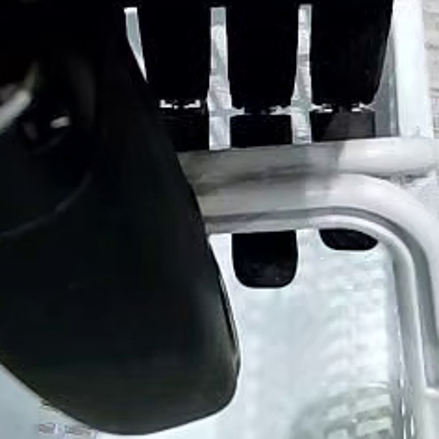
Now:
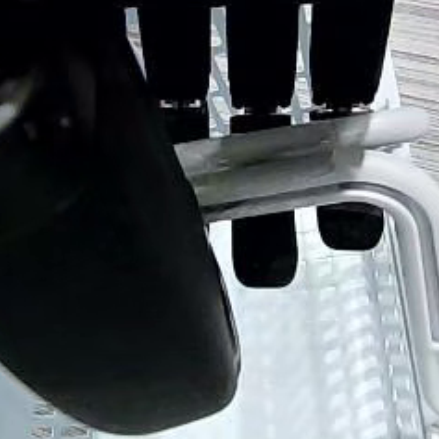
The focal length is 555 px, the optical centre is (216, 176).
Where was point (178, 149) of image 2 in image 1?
on the gripper
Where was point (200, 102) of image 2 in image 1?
on the gripper
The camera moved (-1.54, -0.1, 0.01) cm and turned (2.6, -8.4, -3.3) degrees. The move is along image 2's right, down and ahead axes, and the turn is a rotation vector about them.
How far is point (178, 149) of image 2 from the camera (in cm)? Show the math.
Same point in image 1: it moves with the camera, so can't triangulate
Estimated depth ≈ 10.3 cm
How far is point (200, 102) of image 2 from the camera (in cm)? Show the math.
Same point in image 1: it moves with the camera, so can't triangulate
Estimated depth ≈ 13.4 cm
